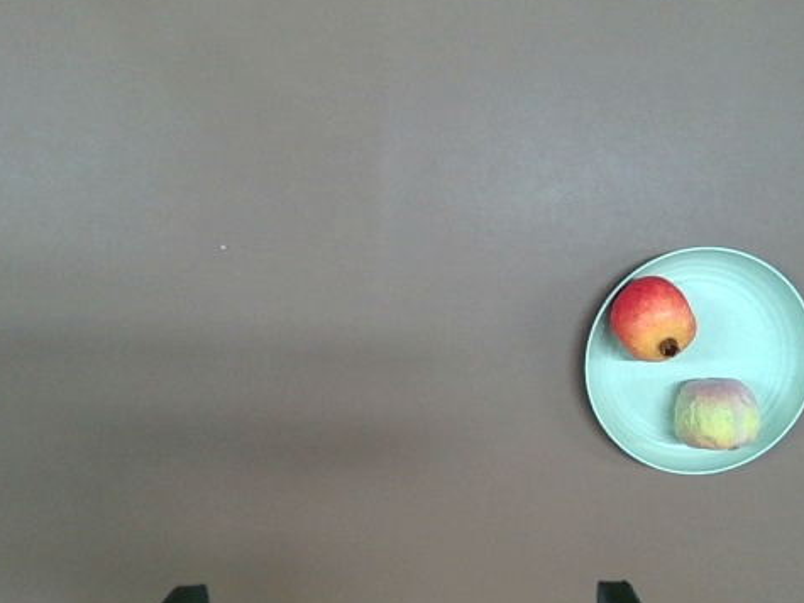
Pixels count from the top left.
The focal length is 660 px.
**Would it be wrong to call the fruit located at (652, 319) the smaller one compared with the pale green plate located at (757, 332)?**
no

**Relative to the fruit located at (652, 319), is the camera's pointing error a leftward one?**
yes

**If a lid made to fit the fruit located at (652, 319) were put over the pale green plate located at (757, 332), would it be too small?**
yes

